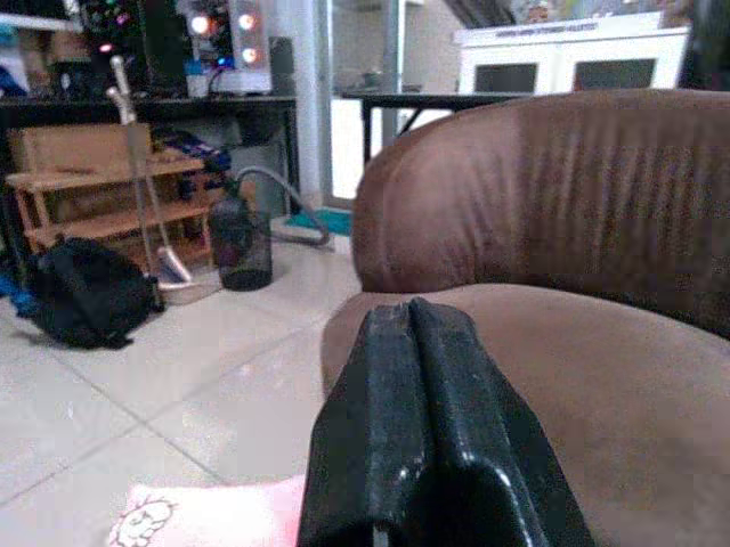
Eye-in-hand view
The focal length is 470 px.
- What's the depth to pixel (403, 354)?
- 7.2 centimetres
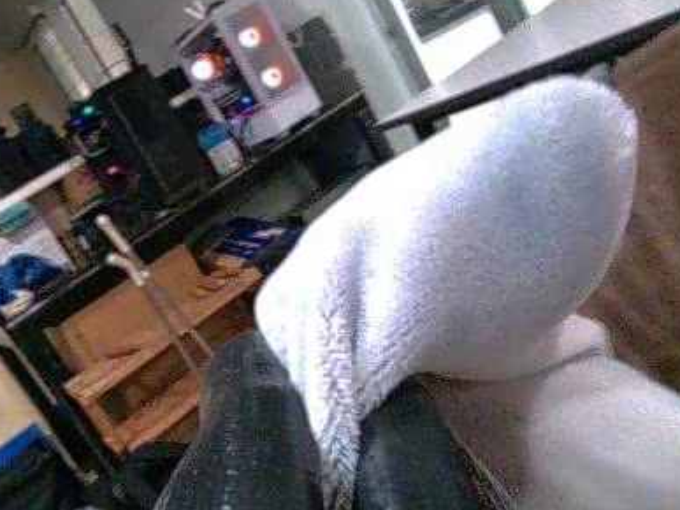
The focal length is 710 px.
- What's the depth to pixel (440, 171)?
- 8.5 centimetres
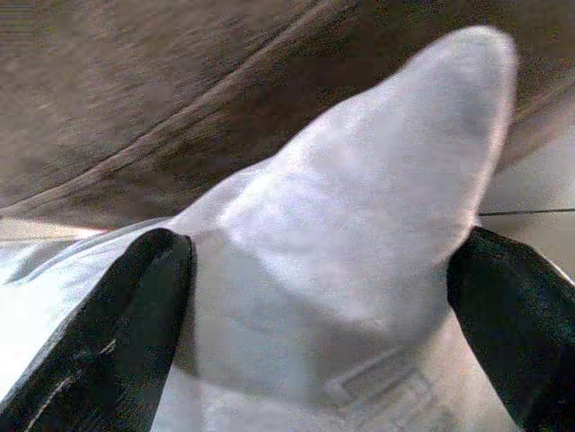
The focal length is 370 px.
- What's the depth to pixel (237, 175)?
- 10.7 centimetres
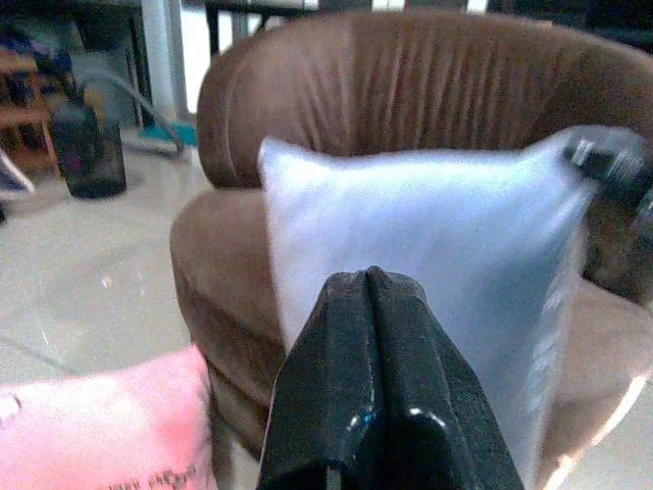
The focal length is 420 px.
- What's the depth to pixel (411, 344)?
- 6.4 centimetres
